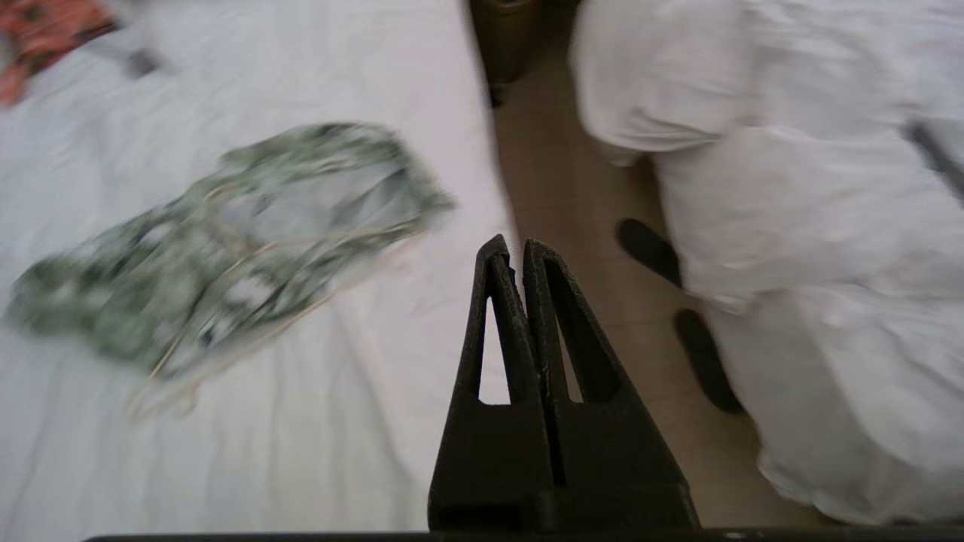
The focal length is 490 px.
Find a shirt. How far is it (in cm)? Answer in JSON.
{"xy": [227, 241], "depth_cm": 62.0}
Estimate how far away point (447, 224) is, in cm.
69.3
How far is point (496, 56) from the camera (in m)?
1.55
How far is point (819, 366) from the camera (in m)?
0.70
